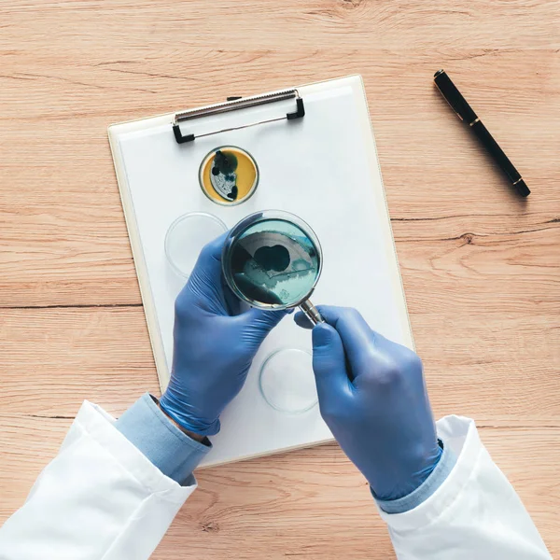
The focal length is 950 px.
* **real distance the white clipboard at pixel 290,182 to the empty petri dish at pixel 190,239:** 10 cm
* **estimated depth of the blue latex glove at pixel 210,346:** 80 cm
* **the black pen distance to camera:** 84 cm
* **sensor-to-lab coat cuff at pixel 454,481 distance:** 77 cm
* **the magnifying glass camera range:** 73 cm
* **the empty petri dish at pixel 190,239 camera range:** 83 cm
